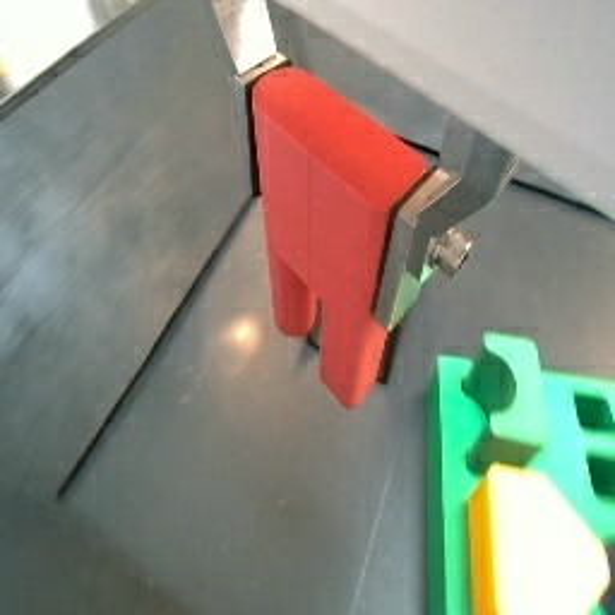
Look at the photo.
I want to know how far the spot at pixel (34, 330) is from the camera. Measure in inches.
12.7
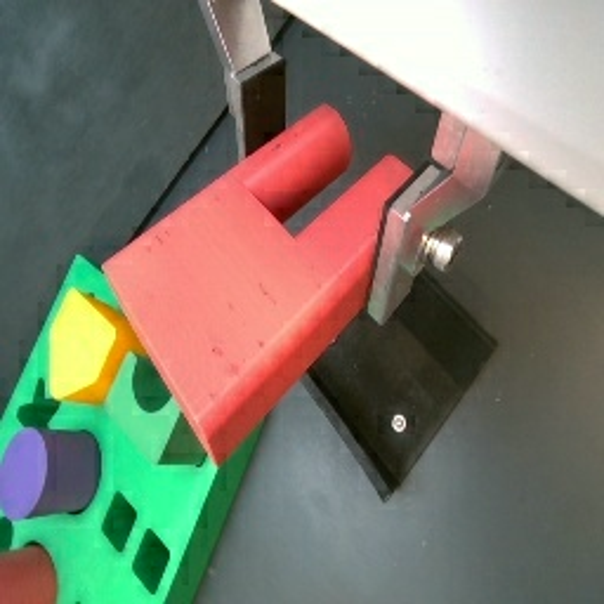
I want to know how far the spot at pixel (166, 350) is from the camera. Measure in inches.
4.5
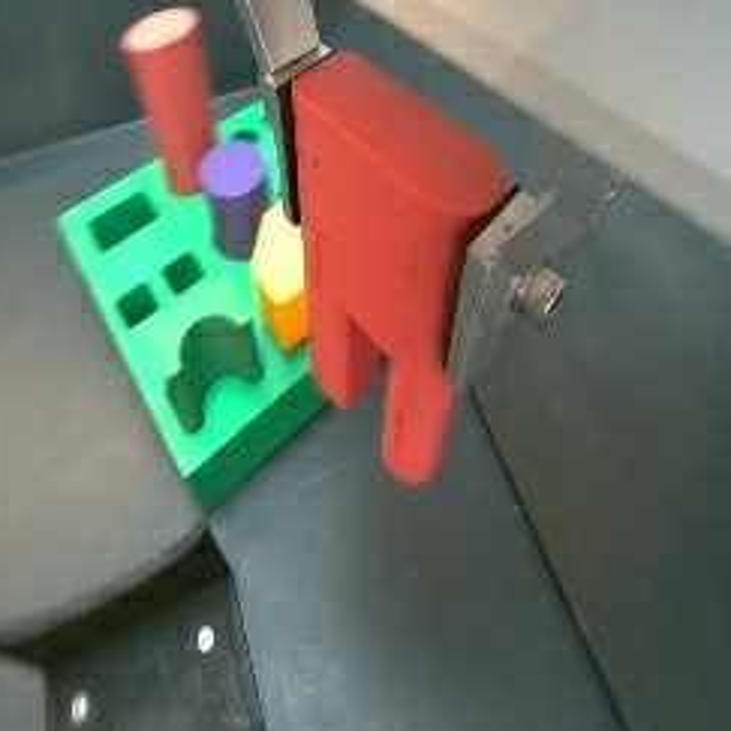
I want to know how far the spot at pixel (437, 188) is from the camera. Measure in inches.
4.3
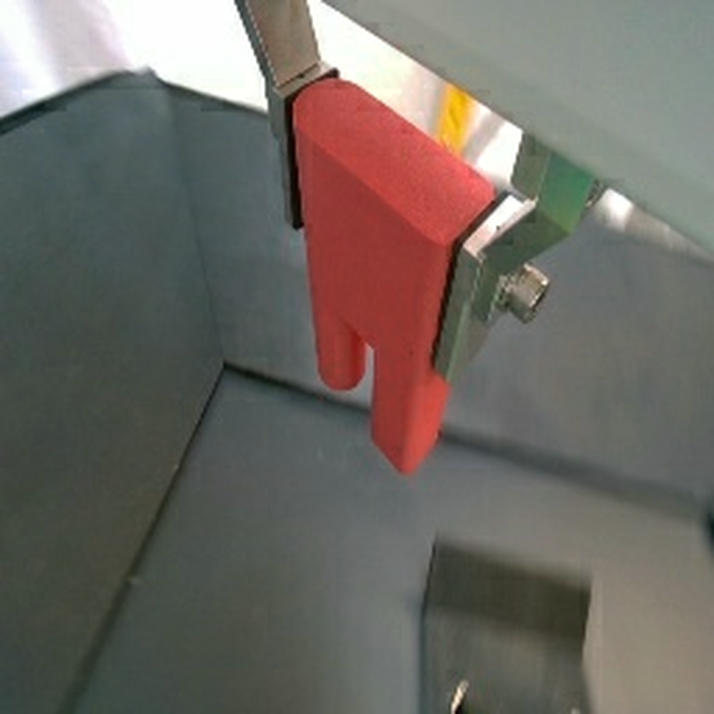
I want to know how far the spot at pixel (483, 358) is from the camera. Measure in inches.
17.3
